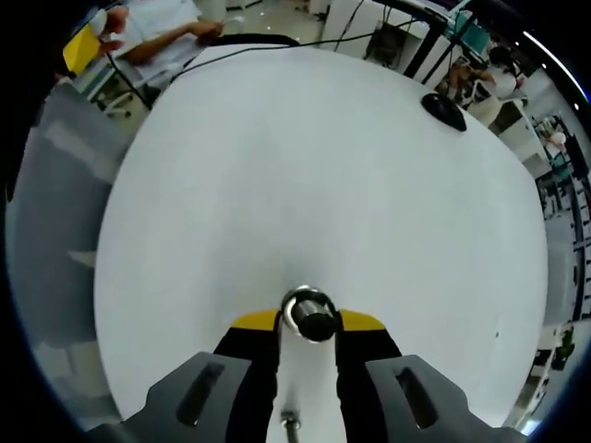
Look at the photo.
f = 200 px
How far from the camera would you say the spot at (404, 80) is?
10.1 inches
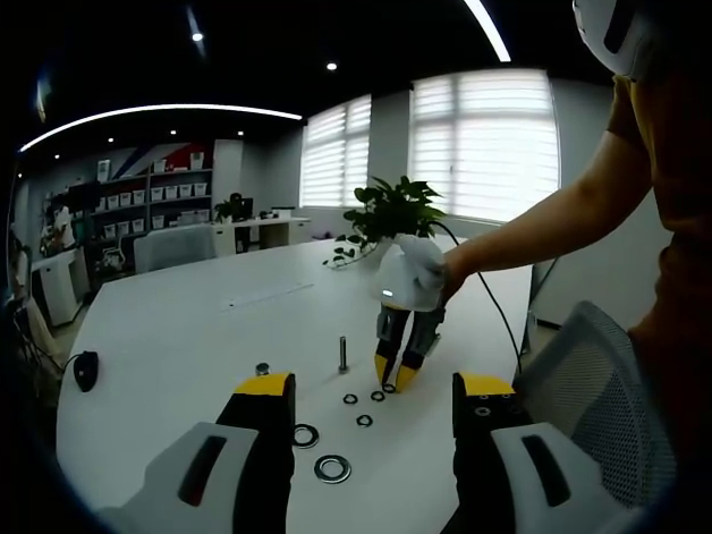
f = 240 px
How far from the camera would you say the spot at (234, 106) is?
113.4 inches
